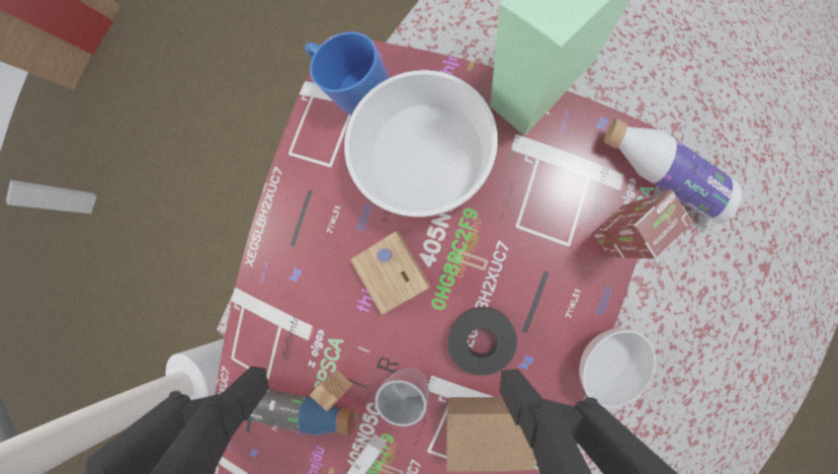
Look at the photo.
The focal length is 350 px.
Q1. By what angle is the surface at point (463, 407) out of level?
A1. 90°.

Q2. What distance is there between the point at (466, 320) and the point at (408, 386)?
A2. 101 millimetres.

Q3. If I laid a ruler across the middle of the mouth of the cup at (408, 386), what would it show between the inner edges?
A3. 45 millimetres.

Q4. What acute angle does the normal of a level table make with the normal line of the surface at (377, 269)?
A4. 0°.

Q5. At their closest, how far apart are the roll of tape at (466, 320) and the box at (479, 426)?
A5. 33 millimetres.

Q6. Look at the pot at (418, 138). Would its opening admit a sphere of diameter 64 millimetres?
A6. Yes.

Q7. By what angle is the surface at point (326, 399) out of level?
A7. 1°.

